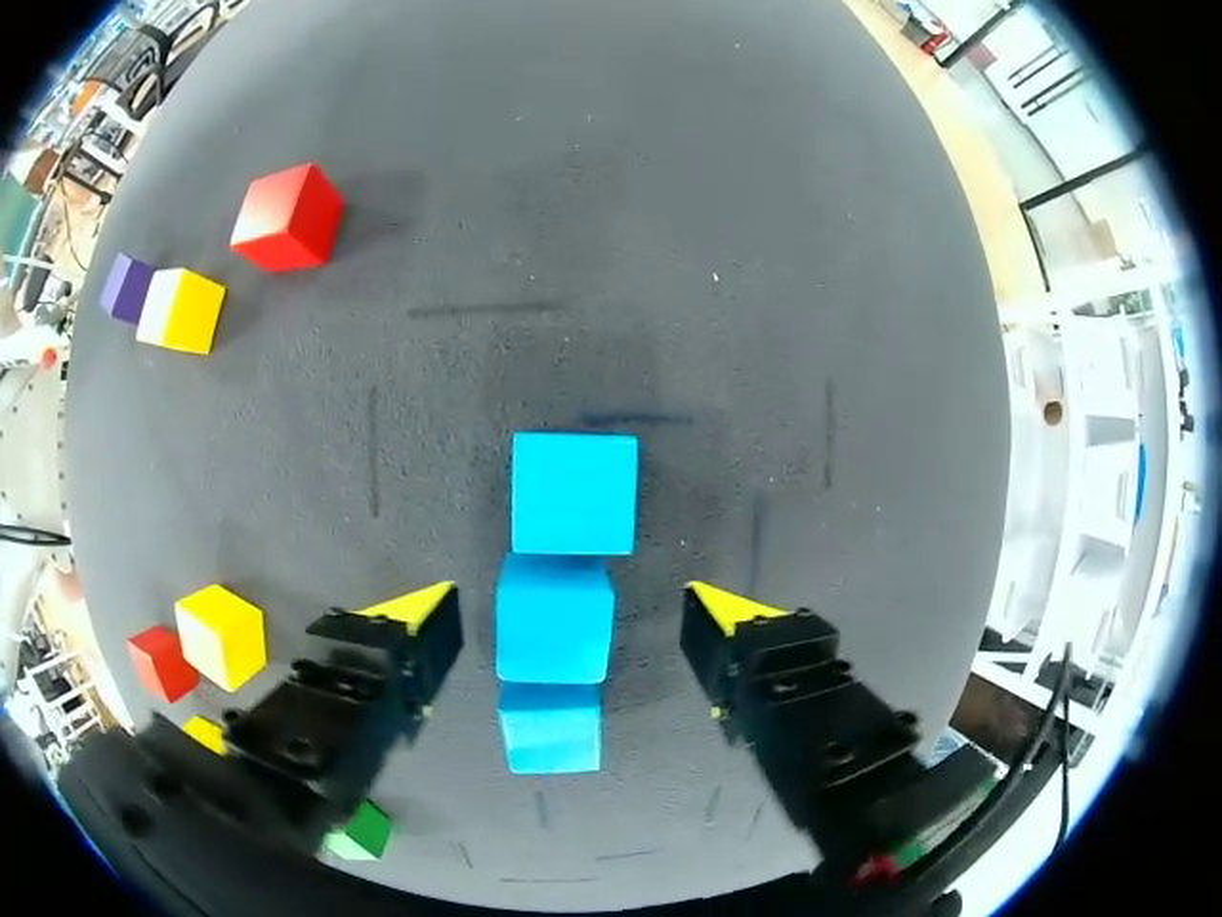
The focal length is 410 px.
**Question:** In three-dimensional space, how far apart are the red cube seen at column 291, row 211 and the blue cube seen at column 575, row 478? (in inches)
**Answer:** Approximately 5.0 inches.

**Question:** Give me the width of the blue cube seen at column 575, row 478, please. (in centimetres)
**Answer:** Approximately 3.0 centimetres.

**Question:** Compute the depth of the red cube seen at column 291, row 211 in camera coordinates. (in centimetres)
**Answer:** Approximately 8.8 centimetres.

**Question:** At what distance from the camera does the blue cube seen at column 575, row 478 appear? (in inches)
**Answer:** Approximately 3.8 inches.

